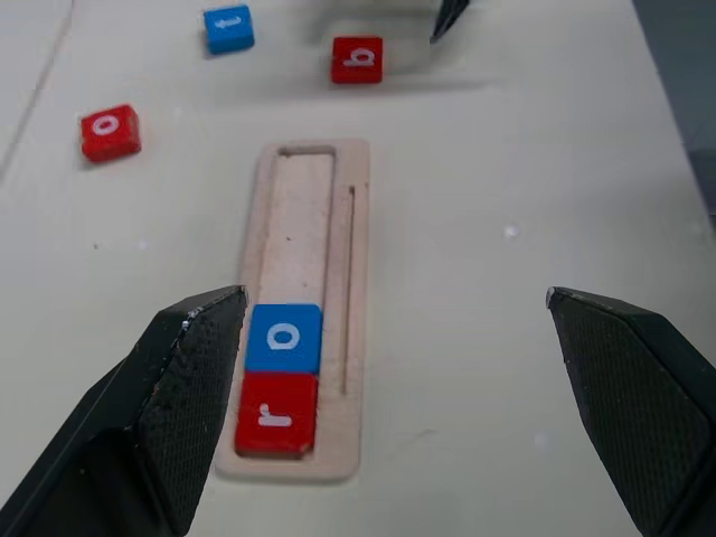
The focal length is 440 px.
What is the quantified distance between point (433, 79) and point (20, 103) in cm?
26.0

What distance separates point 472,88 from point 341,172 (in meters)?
0.096

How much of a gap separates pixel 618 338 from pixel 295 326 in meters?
0.130

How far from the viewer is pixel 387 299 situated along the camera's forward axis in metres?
0.200

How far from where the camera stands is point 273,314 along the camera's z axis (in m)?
0.186

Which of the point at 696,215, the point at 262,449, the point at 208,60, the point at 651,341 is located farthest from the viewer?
the point at 208,60

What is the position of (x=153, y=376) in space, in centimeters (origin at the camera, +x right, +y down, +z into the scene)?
(-2.9, 1.5, 6.3)

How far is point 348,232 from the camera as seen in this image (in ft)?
0.711

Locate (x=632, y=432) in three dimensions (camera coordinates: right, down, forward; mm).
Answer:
(45, 27, 72)

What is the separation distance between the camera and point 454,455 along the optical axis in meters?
0.168

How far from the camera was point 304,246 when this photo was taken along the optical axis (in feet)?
0.704

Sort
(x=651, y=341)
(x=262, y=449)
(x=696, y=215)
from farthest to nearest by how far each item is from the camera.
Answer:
1. (x=696, y=215)
2. (x=262, y=449)
3. (x=651, y=341)

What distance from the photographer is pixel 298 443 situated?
16.6 cm

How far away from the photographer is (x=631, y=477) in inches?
2.83

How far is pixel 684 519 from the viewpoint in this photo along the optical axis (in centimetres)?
6.2

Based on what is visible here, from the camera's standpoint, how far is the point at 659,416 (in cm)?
6.6

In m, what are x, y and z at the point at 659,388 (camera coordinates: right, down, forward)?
(0.046, 0.018, 0.066)

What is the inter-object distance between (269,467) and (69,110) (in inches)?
9.88

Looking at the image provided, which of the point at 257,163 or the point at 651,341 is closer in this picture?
the point at 651,341

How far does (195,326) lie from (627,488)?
7.8cm

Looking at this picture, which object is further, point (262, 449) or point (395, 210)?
point (395, 210)
